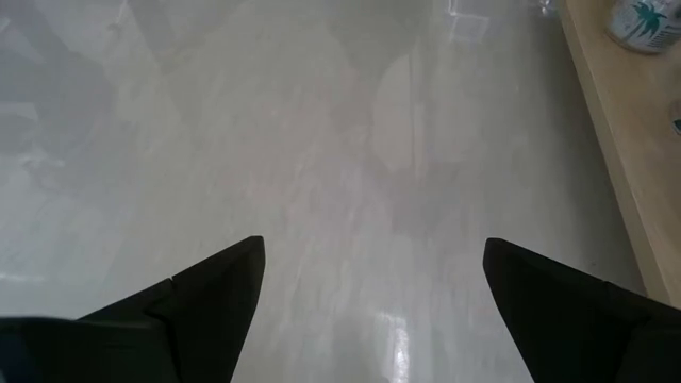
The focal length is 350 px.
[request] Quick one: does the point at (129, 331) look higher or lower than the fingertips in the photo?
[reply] In the photo, the point at (129, 331) appears lower than the fingertips.
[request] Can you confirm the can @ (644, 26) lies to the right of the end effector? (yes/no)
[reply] Yes
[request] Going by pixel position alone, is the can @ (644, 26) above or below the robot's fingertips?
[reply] In the photo, the can @ (644, 26) is above the robot's fingertips.
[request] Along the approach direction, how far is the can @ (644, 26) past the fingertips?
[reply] Measured along the approach axis, the fingertips are short of the can @ (644, 26) by 22.1 cm.
